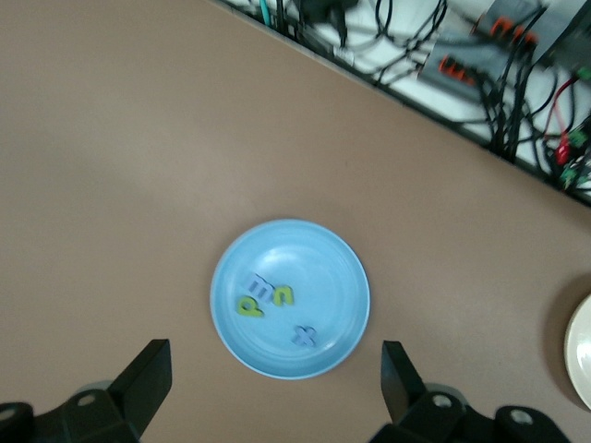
Prompt: What distance is pixel <500, 410> from the camera at? Reply in plain English.
Response: Approximately 0.100 m.

Prompt: What distance is pixel <535, 392> from the camera at? Reply in plain English.
Response: Approximately 0.465 m.

Prompt: What distance is pixel <374, 252> from the camera at? Reply in plain English.
Response: Approximately 0.474 m.

Prompt: What distance is pixel <320, 148> from the camera at? Reply in plain English.
Response: Approximately 0.481 m.

Prompt: What distance is pixel <375, 153> from the camera at? Reply in plain English.
Response: Approximately 0.479 m.

Prompt: What distance is pixel <50, 116> from the camera at? Reply in plain English.
Response: Approximately 0.486 m.

